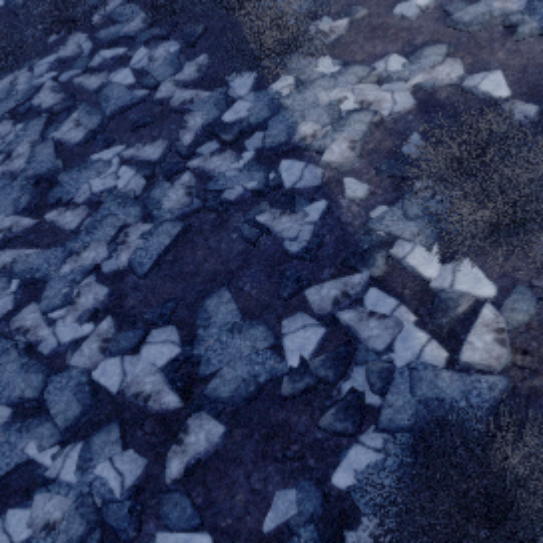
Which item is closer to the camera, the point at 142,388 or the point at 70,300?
the point at 142,388

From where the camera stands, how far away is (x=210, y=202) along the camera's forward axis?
592cm

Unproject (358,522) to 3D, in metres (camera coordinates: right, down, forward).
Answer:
(0.52, 1.50, 3.57)

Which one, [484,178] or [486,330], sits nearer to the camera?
[486,330]

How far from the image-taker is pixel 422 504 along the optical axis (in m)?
3.22

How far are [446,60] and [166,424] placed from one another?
13.7 feet

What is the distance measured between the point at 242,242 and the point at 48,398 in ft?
6.44

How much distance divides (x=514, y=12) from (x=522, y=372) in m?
3.99

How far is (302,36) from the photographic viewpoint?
22.7ft

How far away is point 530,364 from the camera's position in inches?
153

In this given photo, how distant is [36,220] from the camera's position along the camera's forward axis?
6.52 metres

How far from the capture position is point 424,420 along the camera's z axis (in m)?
3.78

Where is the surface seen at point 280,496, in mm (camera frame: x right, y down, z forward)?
(65, 1404, 3789)

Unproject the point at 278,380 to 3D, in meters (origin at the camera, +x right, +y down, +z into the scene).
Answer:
(0.07, 0.78, 4.38)

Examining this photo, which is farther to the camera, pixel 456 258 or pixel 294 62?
pixel 294 62

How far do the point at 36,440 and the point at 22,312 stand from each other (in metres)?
1.37

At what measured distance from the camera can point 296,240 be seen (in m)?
5.22

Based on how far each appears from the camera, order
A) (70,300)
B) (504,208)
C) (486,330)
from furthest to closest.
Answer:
(70,300)
(504,208)
(486,330)

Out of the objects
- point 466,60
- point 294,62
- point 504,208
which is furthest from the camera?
point 294,62

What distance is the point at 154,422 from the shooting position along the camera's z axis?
4.54 meters

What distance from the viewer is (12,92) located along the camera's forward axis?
8.39 meters

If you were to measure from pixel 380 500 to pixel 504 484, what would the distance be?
0.71 metres

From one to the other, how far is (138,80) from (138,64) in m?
0.28
